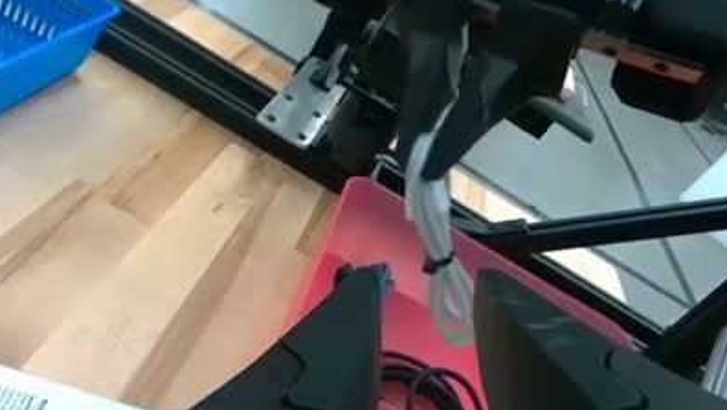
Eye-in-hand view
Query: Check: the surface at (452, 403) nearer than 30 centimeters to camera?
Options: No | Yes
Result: No
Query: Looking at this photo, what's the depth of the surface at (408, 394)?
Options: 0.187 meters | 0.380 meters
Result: 0.380 meters
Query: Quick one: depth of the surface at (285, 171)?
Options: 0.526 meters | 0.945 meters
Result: 0.526 meters
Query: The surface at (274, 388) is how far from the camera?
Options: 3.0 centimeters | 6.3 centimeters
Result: 6.3 centimeters
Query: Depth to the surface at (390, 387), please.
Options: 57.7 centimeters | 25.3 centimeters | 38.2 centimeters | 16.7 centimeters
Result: 38.2 centimeters
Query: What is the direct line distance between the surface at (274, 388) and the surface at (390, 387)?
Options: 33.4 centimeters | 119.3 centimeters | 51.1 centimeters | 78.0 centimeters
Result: 33.4 centimeters
